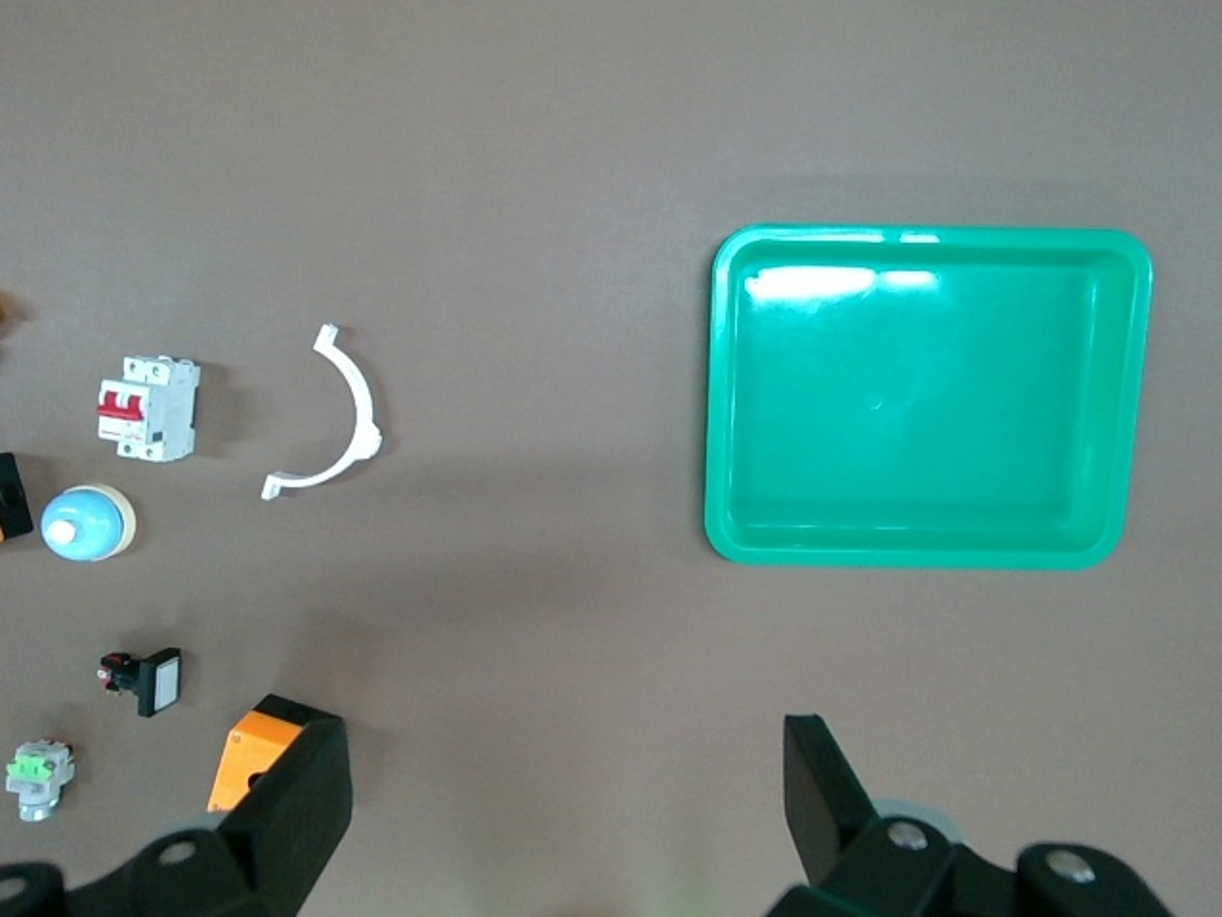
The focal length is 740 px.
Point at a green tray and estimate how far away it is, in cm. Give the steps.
Location: (923, 386)
Endpoints: (709, 392), (1137, 400)
Size in the image = sqrt((1137 - 709)^2 + (400 - 392)^2) = 428 px
Actual size: about 33.1 cm
Distance from the camera = focal length * actual size / size in the image = 740 * 33.1 / 428 = 57.2 cm
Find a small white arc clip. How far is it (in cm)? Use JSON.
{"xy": [367, 438], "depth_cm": 59.6}
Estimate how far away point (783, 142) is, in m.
0.57
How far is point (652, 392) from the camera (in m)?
0.60
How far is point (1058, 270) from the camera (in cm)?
57.7
